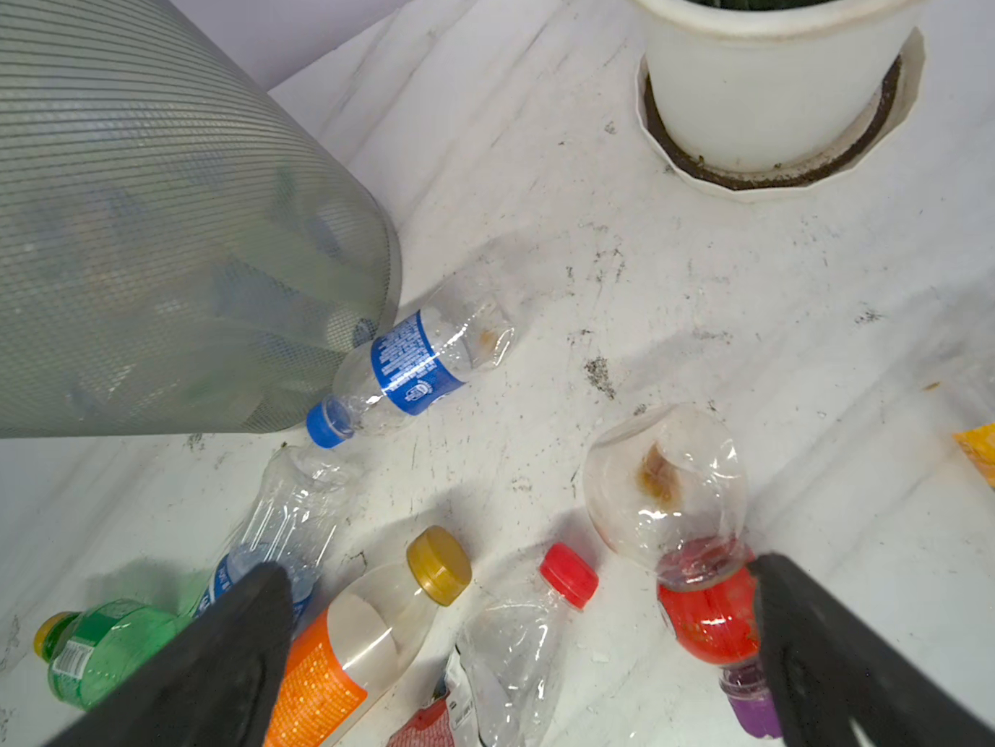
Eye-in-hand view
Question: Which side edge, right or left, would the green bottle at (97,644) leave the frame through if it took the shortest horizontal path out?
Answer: Left

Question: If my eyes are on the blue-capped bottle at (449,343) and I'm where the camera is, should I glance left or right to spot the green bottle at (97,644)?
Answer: Left

